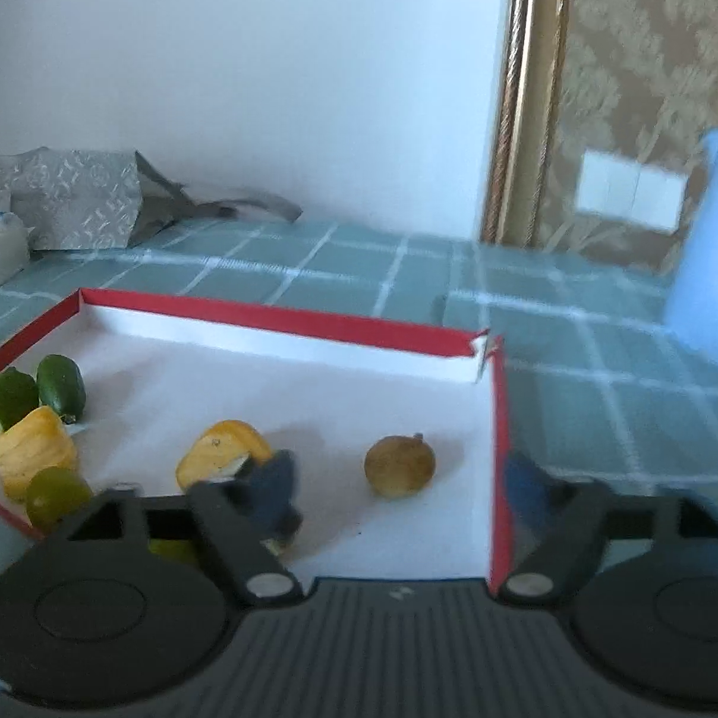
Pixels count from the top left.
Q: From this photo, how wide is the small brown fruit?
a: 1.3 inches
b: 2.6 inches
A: a: 1.3 inches
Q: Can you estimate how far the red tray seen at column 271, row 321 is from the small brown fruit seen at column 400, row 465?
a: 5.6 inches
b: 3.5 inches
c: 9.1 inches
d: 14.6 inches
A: a: 5.6 inches
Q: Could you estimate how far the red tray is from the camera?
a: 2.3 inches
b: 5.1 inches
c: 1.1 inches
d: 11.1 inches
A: d: 11.1 inches
